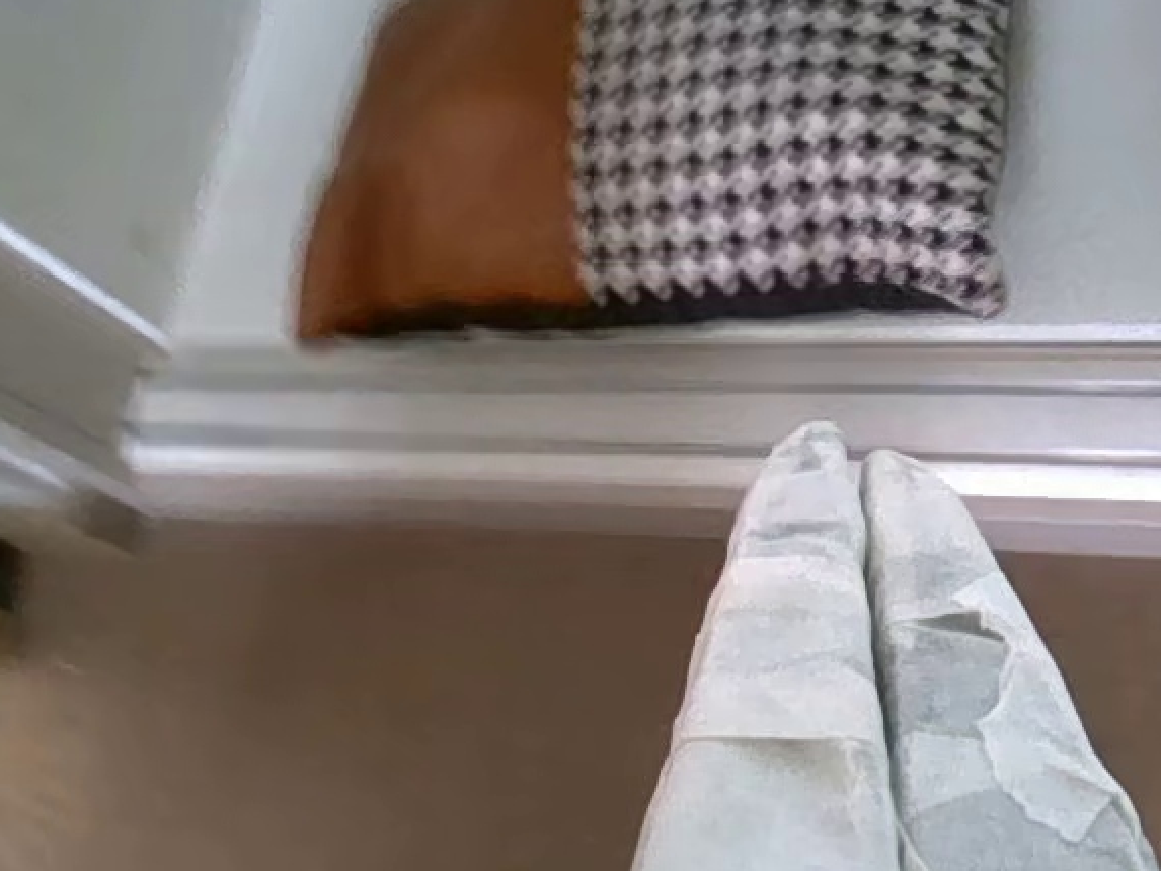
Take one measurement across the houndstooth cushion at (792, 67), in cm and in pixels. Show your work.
Physical size ≈ 23.0 cm
Edges: (578, 67), (1003, 67)
Apparent size = 1003 − 578 = 425 px
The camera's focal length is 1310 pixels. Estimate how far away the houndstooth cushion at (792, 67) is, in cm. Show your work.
Depth = focal length × physical size ÷ apparent size = 1310 × 23.0 ÷ 425 = 70.9 cm
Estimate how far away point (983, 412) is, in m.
0.74
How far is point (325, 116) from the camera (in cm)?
93.7
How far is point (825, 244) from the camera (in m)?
0.68
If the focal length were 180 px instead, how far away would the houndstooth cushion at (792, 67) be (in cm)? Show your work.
Depth = focal length × physical size ÷ apparent size = 180 × 23.0 ÷ 425 = 9.7 cm
